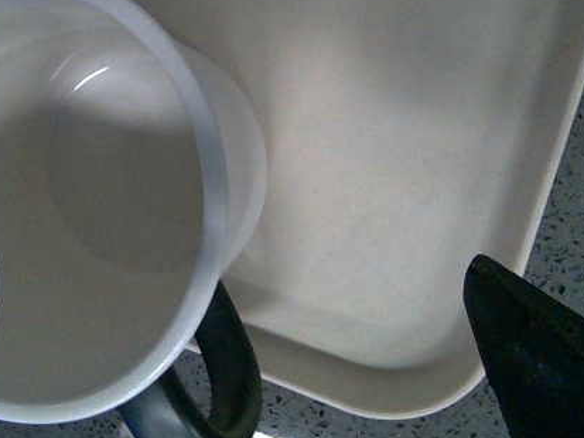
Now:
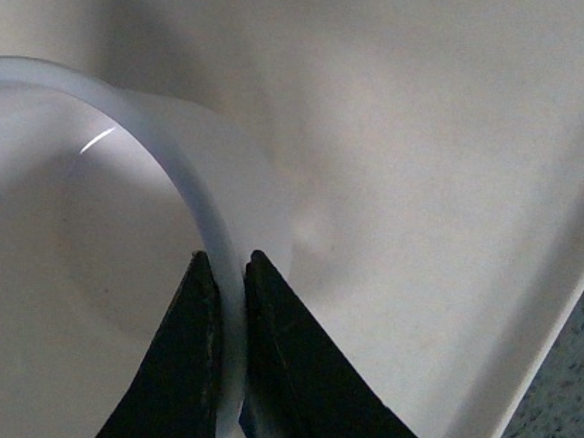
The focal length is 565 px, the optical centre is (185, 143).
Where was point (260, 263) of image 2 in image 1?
on the gripper
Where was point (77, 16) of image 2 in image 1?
out of view
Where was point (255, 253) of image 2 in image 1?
on the gripper
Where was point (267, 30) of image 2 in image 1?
out of view
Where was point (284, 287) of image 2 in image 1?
on the gripper
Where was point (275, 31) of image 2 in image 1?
out of view
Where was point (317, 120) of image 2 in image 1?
out of view
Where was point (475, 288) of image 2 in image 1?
[470, 128]
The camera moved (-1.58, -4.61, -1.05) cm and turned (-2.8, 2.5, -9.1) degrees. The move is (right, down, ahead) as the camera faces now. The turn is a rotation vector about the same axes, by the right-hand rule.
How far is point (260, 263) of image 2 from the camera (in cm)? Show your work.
In image 1: it moves with the camera, so can't triangulate
Estimated depth ≈ 9.4 cm
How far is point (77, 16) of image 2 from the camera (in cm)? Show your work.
In image 1: out of view, so can't triangulate
Estimated depth ≈ 21.1 cm
